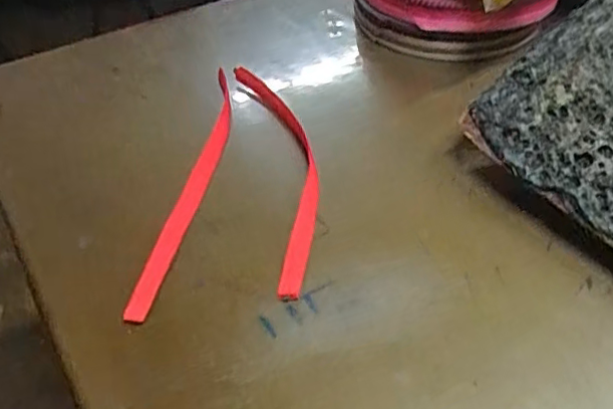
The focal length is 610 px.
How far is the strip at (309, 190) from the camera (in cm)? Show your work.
Endpoints: (247, 69), (293, 300)
Actual span ≈ 17.9 cm
Apparent span = √((293 − 247)² + (300 − 69)²) = 236 px
Distance from the camera = focal length × actual span ÷ apparent span = 610 × 17.9 ÷ 236 = 46.3 cm
